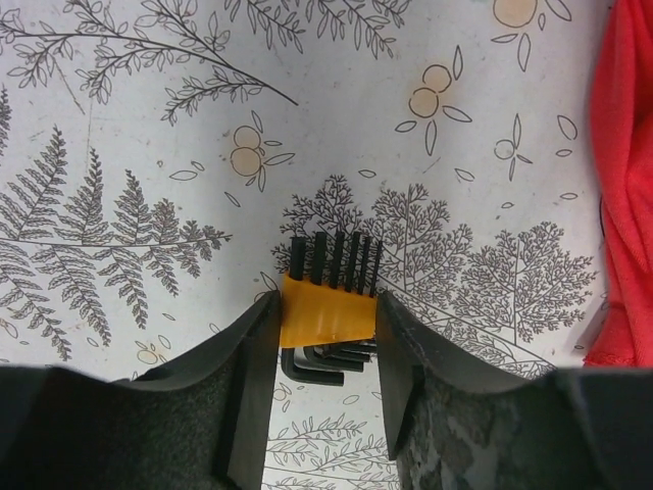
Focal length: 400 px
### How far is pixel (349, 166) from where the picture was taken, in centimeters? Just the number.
13.4

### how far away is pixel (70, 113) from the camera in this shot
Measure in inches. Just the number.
5.0

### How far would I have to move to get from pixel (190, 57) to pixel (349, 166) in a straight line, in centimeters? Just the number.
6.0

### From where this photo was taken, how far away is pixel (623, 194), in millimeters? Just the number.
125

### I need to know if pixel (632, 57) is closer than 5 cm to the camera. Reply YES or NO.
NO.

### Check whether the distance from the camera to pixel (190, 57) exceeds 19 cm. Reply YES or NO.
NO.

